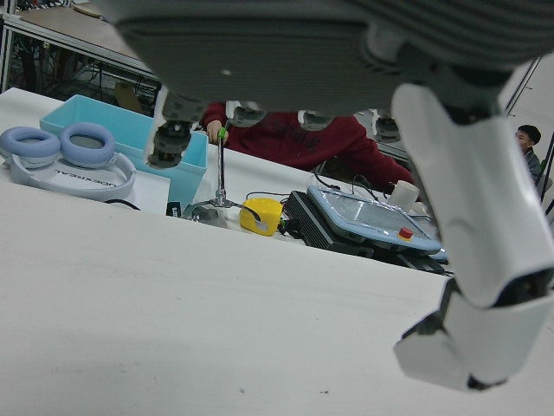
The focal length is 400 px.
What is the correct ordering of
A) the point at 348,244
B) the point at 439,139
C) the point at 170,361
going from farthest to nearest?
the point at 348,244 > the point at 170,361 > the point at 439,139

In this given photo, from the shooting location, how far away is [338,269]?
27.14 inches

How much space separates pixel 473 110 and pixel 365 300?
0.539 metres

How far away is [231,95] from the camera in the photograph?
0.166 metres

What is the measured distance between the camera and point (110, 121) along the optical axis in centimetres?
94.6

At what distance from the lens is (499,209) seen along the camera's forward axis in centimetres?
14.0

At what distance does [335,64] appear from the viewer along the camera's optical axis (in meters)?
0.144

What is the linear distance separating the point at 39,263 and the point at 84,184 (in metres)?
0.248

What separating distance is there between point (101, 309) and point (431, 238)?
0.777 metres

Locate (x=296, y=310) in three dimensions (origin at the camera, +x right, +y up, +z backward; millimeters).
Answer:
(25, -143, -545)

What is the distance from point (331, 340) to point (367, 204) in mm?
560

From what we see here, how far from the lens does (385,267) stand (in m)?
0.768

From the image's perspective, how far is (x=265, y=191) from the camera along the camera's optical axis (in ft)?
3.663

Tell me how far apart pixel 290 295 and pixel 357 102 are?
444mm

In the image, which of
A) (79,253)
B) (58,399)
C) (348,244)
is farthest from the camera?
(348,244)

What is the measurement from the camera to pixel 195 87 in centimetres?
16.0

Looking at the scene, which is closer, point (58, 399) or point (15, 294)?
point (58, 399)

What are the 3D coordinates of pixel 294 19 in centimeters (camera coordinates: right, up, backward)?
(0.5, 6.0, -13.0)

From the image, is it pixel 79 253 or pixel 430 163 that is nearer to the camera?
pixel 430 163

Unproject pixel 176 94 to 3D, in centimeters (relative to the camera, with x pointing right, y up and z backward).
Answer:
(-4.7, 5.1, -18.5)

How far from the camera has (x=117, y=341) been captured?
1.298 feet

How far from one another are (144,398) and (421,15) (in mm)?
365

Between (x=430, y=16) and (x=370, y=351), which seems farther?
(x=370, y=351)
